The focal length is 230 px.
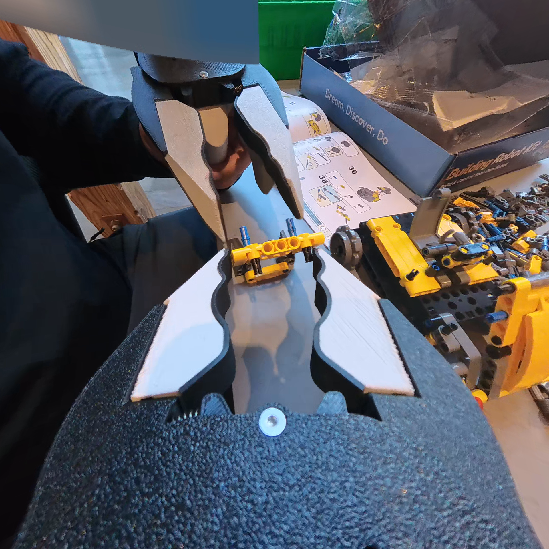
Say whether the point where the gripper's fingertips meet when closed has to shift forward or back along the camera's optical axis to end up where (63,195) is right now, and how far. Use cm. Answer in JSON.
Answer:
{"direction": "forward", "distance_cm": 18.6}

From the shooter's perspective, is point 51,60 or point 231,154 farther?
point 51,60

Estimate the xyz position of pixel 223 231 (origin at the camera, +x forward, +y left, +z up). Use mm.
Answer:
(144, 32, 27)

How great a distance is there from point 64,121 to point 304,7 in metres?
0.402

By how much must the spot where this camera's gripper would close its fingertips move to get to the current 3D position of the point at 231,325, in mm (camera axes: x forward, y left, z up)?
(33, 34, -55)

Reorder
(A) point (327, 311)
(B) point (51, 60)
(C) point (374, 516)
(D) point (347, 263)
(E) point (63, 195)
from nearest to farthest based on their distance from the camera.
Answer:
(C) point (374, 516) < (A) point (327, 311) < (D) point (347, 263) < (E) point (63, 195) < (B) point (51, 60)

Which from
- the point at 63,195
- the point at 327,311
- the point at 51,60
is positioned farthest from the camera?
the point at 51,60

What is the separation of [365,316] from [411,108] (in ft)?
0.905

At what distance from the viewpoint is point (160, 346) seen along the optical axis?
7.3cm

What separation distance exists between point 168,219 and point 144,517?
0.378 m

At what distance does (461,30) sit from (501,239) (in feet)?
0.893

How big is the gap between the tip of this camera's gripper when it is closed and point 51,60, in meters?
0.867

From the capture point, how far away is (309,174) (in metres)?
0.281

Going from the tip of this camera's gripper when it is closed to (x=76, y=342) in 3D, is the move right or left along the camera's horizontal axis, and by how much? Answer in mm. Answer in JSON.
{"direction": "left", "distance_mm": 170}

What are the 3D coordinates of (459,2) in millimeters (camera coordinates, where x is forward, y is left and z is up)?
(277, -222, 326)

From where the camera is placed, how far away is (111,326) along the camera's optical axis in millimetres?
243

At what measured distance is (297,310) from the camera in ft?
0.633

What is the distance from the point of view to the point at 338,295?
97 mm

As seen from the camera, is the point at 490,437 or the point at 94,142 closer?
the point at 490,437

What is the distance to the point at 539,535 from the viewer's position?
0.124 meters

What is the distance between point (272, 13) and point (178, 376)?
541 mm

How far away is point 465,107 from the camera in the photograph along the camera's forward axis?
23.7 centimetres

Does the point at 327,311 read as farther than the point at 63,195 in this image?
No

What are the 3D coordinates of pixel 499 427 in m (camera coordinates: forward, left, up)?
(0.150, -0.147, -0.100)

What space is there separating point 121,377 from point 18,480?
195 millimetres

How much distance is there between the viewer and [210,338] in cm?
7.7

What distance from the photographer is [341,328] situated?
8.1cm
